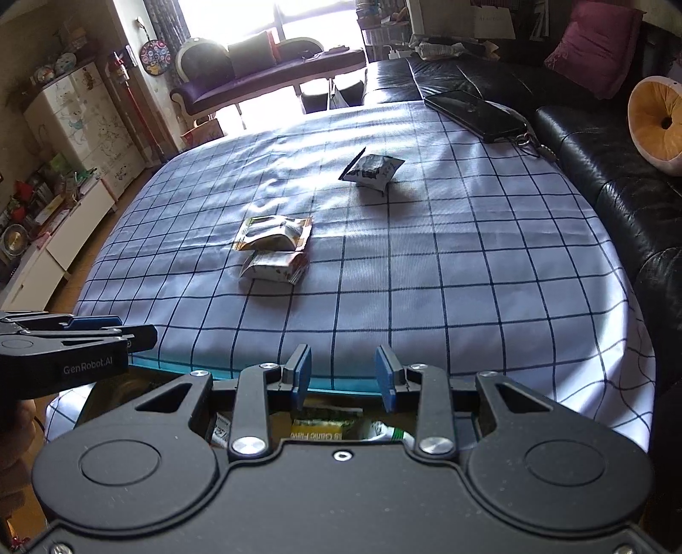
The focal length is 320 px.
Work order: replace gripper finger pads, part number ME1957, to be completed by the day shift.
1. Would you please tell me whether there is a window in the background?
Yes, there is.
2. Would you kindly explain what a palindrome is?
A palindrome is a word or phrase that reads the same forwards and backwards, such as "level".
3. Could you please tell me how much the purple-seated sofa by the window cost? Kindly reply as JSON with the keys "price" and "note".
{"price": null, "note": "The photo doesn't show what the sofa cost, so I can't tell."}
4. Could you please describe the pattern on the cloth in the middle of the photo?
The cloth has a grid of dark lines on a pale background.
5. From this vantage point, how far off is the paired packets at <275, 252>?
29 cm
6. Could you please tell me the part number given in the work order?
It's ME1957.
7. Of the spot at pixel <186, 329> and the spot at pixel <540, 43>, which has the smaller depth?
the spot at pixel <186, 329>
